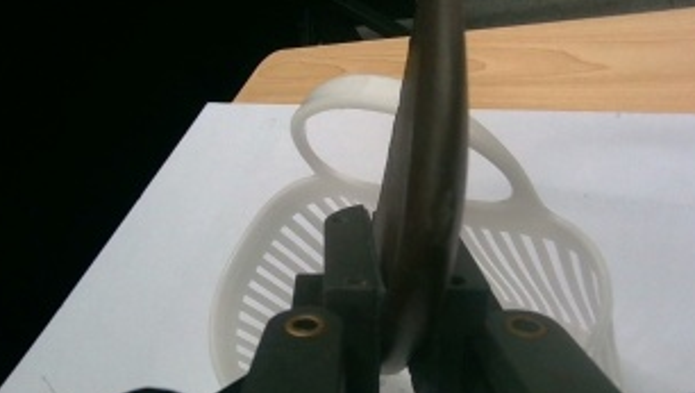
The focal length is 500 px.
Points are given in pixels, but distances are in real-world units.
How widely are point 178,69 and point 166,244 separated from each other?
879 millimetres

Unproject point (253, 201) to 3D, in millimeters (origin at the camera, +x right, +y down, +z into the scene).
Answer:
(-74, 4, 385)

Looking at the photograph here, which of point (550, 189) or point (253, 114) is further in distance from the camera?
point (253, 114)

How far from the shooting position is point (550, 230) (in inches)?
5.60

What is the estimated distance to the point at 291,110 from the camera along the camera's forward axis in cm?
43.4

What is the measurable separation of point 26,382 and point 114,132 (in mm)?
780

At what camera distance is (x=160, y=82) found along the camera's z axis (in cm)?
115.3

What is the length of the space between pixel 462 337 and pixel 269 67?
19.97 inches

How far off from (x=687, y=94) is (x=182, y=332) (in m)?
0.339

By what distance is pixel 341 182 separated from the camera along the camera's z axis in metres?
0.196

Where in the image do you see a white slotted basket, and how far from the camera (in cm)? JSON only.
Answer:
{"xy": [541, 260], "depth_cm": 15.9}

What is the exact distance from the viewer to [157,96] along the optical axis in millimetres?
1149

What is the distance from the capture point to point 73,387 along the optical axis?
364mm

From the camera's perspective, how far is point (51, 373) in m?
0.389

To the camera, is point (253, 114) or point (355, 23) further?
point (355, 23)

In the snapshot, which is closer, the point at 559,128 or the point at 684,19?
the point at 559,128

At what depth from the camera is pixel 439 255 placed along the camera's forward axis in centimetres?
6.9

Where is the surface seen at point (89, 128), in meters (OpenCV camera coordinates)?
(-0.547, -0.144, 1.042)
